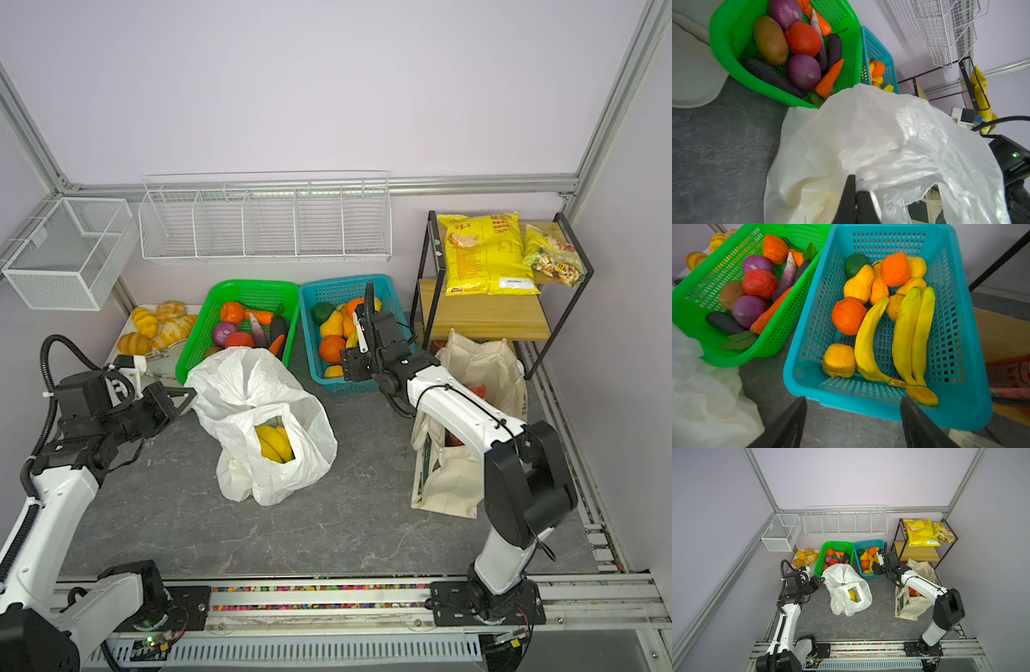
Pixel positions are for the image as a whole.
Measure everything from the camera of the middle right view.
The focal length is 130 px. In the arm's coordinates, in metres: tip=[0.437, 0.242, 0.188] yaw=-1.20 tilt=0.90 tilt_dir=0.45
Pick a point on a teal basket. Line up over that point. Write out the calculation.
Teal basket: pixel (962, 360)
Going straight down, the gripper lands at: (856, 399)
Error right in the image ≈ 0.148 m
Error up in the image ≈ 0.044 m
Image right, in the arm's axes = (cos(yaw), sin(yaw)) = (cos(-1.20), sin(-1.20)) = (0.362, -0.932)
Image up, in the arm's axes = (-sin(yaw), cos(yaw)) = (0.932, 0.362)
Move = error right × image right + error up × image up = 0.148 × (0.362, -0.932) + 0.044 × (0.932, 0.362) = (0.095, -0.122) m
Goal = tip + move = (0.437, 0.242) + (0.095, -0.122) = (0.532, 0.120) m
Distance to move = √(0.095² + (-0.122)²) = 0.155 m
Lined up before the move (within 0.02 m)? 0.155 ≥ 0.02, so no
